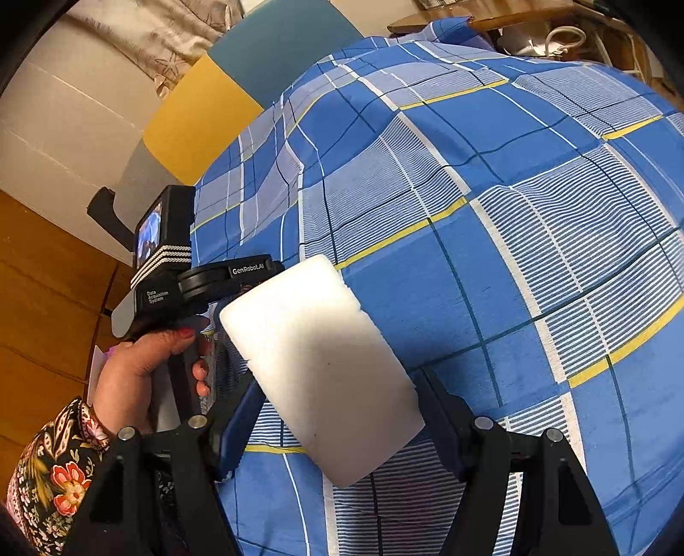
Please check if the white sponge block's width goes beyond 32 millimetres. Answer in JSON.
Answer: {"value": true}
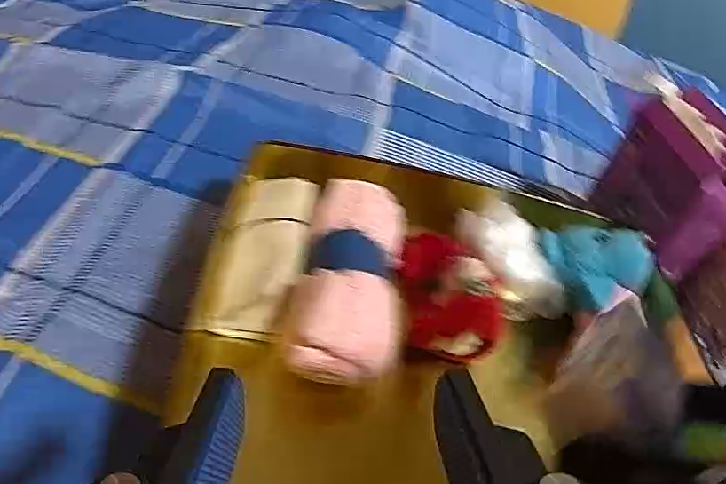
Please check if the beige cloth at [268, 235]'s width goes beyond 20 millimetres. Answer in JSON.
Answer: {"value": true}
